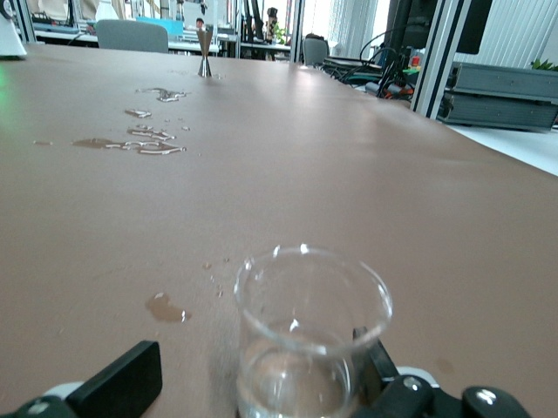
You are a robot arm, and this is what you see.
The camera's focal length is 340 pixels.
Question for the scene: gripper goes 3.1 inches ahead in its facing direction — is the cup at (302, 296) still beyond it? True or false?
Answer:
False
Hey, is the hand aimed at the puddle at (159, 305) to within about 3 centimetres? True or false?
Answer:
False
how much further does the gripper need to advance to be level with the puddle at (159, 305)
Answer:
About 16 millimetres along the axis.
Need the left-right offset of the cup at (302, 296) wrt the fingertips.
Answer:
24 millimetres to the right, approximately.
